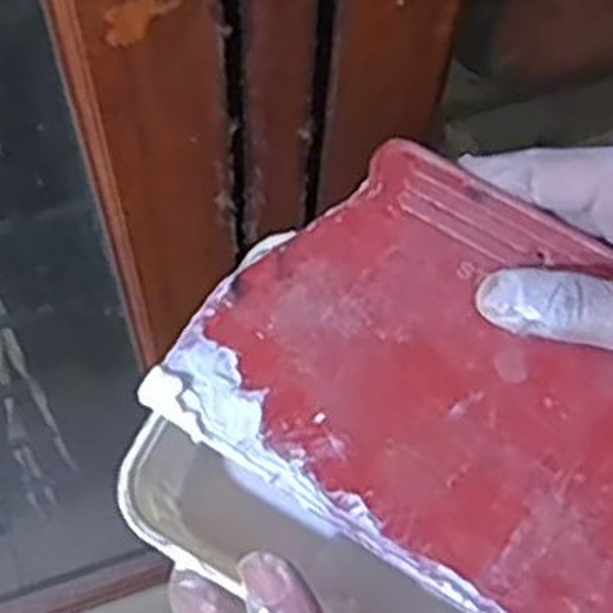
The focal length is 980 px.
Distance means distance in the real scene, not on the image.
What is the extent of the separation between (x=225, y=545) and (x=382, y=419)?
0.240ft

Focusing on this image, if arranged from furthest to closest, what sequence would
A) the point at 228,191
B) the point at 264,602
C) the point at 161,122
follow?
1. the point at 228,191
2. the point at 161,122
3. the point at 264,602

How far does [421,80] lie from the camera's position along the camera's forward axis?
393 millimetres

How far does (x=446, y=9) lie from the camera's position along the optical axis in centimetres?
35.7

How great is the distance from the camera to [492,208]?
0.347 metres

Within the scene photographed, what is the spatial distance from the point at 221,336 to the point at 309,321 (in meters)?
0.030

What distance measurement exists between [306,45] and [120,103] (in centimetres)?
7.1

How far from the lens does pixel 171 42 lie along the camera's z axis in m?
0.328

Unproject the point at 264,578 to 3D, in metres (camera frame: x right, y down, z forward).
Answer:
(-0.012, 0.078, 0.285)

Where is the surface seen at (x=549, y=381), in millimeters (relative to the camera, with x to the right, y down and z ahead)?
(79, 24, 324)

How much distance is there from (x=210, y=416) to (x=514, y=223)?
0.125 m

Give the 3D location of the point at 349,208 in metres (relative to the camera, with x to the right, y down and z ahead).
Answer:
(0.015, -0.035, 0.345)

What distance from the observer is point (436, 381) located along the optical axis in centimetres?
32.4

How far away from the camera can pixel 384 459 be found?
1.030ft

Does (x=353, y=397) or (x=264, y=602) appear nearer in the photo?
(x=264, y=602)

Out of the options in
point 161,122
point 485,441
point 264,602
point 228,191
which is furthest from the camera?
point 228,191

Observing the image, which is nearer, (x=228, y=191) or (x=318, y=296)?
(x=318, y=296)

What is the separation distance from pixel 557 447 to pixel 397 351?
59 millimetres

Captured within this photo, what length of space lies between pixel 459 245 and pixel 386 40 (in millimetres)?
85

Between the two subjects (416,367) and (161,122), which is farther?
(161,122)

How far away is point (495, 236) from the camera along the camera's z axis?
1.120 feet

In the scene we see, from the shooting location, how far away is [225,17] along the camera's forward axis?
0.326 m

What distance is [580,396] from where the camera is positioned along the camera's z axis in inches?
12.66
